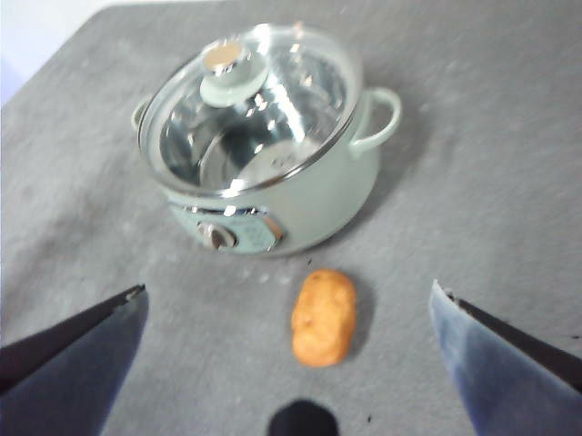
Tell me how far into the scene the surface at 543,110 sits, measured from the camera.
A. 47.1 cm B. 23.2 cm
A.

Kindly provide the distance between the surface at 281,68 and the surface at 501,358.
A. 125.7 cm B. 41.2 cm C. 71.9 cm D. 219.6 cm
B.

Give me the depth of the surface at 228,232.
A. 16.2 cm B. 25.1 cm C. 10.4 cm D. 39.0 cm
D.

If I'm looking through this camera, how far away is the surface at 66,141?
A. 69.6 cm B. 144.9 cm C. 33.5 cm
A.

